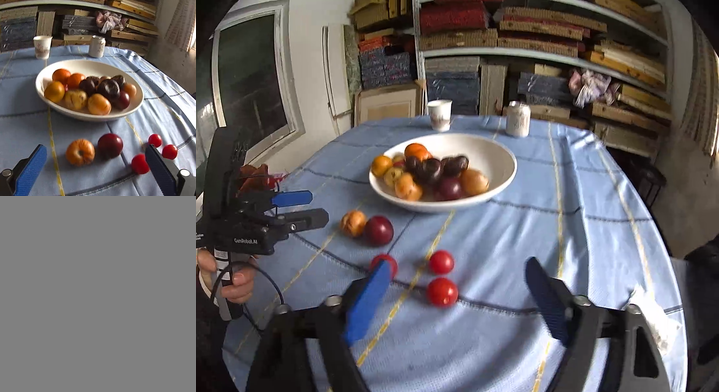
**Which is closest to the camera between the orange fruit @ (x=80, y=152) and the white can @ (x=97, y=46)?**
The orange fruit

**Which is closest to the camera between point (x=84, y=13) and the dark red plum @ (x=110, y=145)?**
The dark red plum @ (x=110, y=145)

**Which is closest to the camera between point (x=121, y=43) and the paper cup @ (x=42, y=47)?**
The paper cup @ (x=42, y=47)

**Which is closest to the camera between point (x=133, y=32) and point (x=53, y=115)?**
Point (x=53, y=115)

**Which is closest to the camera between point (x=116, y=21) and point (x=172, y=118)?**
Point (x=172, y=118)

